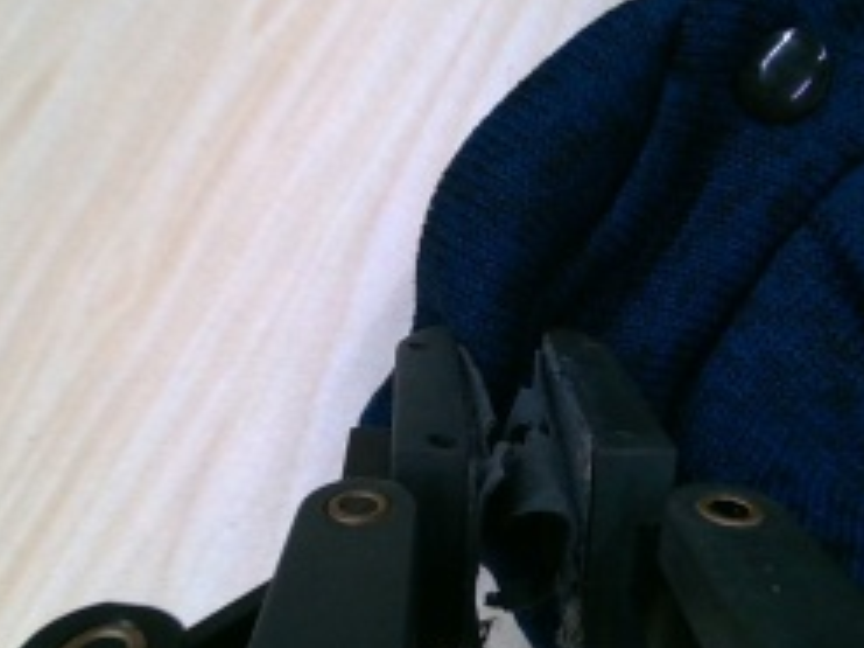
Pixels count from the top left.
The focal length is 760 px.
Q1. please estimate depth for the dark button
A1. roughly 5 in

